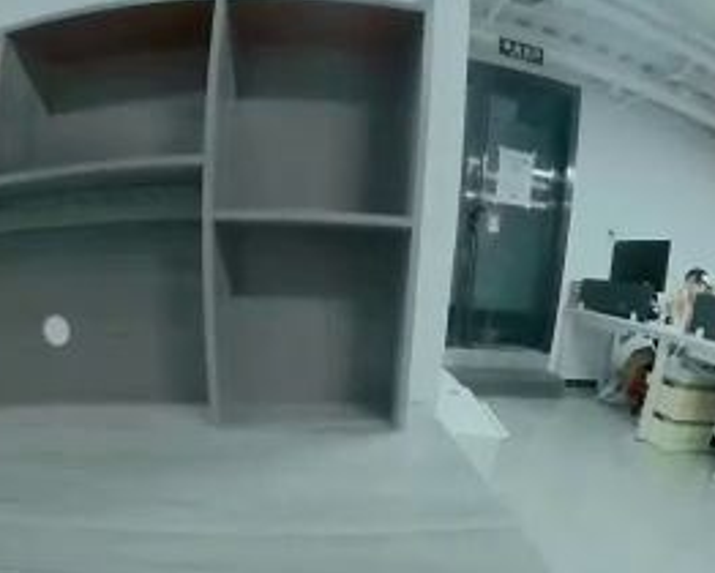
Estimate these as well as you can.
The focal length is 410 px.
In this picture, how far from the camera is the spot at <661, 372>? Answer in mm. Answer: 2157 mm
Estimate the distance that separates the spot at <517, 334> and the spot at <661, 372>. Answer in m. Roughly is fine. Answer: 1.28 m
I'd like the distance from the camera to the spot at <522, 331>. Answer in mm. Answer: 3303 mm
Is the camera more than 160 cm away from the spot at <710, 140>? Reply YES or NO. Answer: YES
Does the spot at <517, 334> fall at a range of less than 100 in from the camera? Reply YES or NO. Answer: NO
